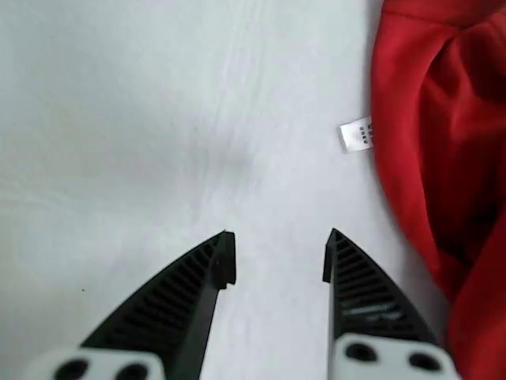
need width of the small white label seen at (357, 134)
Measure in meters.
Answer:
approx. 0.016 m
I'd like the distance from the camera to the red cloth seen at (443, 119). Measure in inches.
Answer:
approx. 7.1 in
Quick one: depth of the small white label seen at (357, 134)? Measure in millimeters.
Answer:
approx. 185 mm
